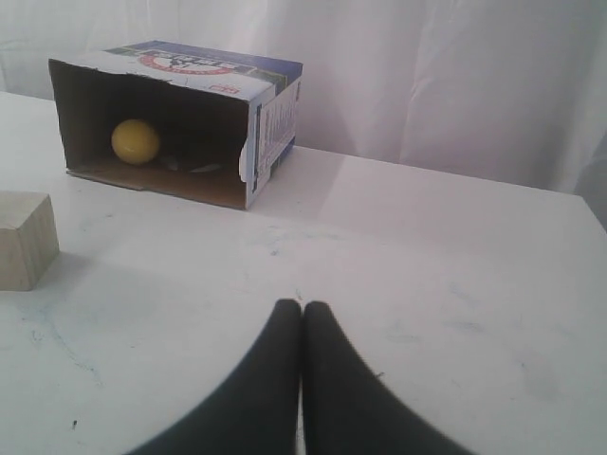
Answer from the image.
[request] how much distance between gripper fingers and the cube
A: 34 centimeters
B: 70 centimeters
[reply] A: 34 centimeters
